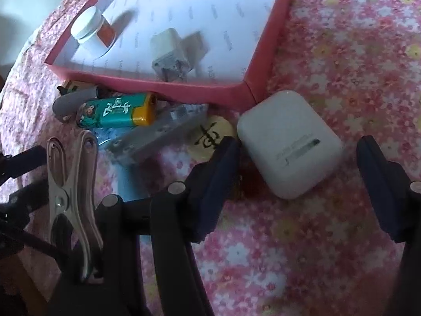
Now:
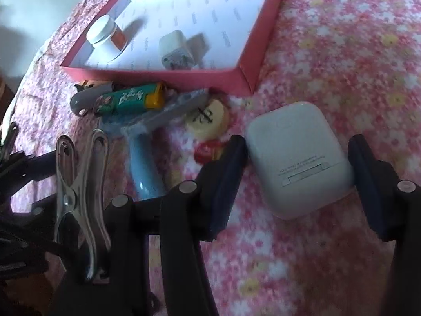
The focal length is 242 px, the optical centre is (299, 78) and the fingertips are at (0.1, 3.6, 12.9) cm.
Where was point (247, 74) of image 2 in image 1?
[253, 89]
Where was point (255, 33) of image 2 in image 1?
[265, 38]
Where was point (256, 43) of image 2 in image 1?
[266, 50]
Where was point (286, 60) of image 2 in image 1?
[299, 71]
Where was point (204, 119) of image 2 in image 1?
[209, 143]
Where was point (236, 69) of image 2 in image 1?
[243, 85]
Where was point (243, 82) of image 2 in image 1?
[249, 97]
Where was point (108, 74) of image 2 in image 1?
[92, 77]
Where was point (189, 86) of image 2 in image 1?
[184, 100]
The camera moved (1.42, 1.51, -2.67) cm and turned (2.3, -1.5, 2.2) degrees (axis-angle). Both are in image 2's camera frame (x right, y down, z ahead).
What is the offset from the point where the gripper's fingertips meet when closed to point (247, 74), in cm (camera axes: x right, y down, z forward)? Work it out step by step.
Same point in image 1: (253, 89)
Lens distortion: small
Corrected for the turn = (253, 89) rotated by (-2.3, 1.5, -2.2) degrees = (260, 100)
Disparity in y = 100 - 74 = 26 px
Pixels from centre = 100 - 78 = 22 px
Depth = (focal length * move down - pixels from centre * move ahead) / disparity = (242 * 1.51 - 22 * (-2.67)) / 26 = (365.42 - (-58.74)) / 26 = 424.16 / 26 = 16.3 cm
Right of the camera = (x - centre x) * depth / focal length = (247 - 299) * 16.3 / 242 = -3.5 cm
Down from the camera = (y - centre y) * depth / focal length = (74 - 78) * 16.3 / 242 = -0.3 cm
Offset = (right, down, depth) - fingertips = (-3.5, -0.3, 16.3) - (0.1, 3.6, 12.9) = (-3.6, -3.9, 3.4) cm
Is that point where the fingertips would close? no
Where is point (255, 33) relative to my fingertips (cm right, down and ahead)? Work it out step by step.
Same point in image 1: (265, 38)
Lens distortion: small
Corrected for the turn = (265, 38) rotated by (-2.3, 1.5, -2.2) degrees = (270, 49)
Disparity in y = 49 - 33 = 16 px
Pixels from centre = 49 - 78 = -29 px
Depth = (focal length * move down - pixels from centre * move ahead) / disparity = (242 * 1.51 - (-29) * (-2.67)) / 16 = (365.42 - 77.43) / 16 = 287.99 / 16 = 18.0 cm
Right of the camera: about -3.3 cm
Down from the camera: about -3.5 cm
Offset = (right, down, depth) - fingertips = (-3.3, -3.5, 18.0) - (0.1, 3.6, 12.9) = (-3.4, -7.1, 5.1) cm
Is that point where the fingertips would close? no
